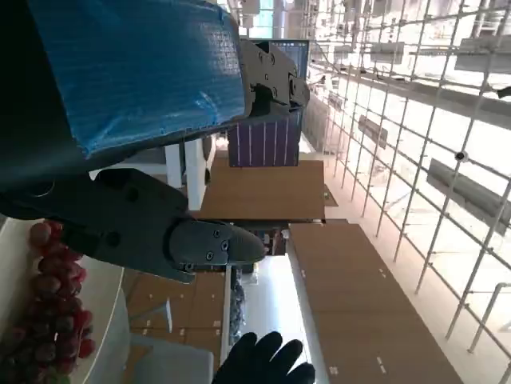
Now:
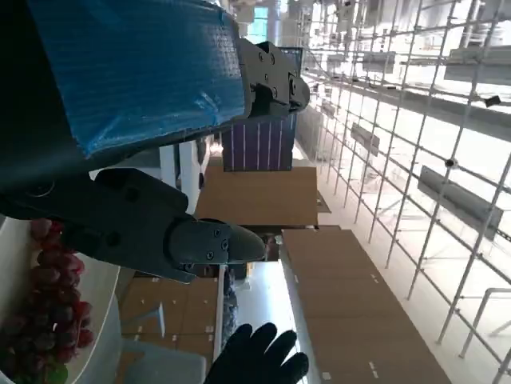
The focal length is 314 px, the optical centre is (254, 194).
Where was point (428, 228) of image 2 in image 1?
[437, 222]
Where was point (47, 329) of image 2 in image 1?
[48, 339]
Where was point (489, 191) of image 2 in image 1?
[501, 185]
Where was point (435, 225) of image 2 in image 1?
[444, 218]
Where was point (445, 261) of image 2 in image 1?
[454, 255]
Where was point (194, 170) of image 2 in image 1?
[200, 166]
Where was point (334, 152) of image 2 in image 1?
[342, 145]
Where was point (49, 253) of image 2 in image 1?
[49, 260]
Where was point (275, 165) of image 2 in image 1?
[282, 160]
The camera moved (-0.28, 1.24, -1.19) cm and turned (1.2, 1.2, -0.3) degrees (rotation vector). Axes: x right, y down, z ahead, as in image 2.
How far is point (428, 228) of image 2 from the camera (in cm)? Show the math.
In image 1: (437, 222)
Lens distortion: small
Corrected for the turn = (437, 222) rotated by (-1.2, -1.2, 0.3) degrees = (429, 229)
Disparity in x = 429 - 428 = 1 px, too small to triangulate
Estimated depth ~ 327.9 cm
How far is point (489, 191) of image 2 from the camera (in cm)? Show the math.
In image 1: (501, 185)
Lens distortion: small
Corrected for the turn = (501, 185) rotated by (-1.2, -1.2, 0.3) degrees = (490, 193)
Disparity in y = 193 - 191 = 2 px, too small to triangulate
Estimated depth ~ 268.5 cm
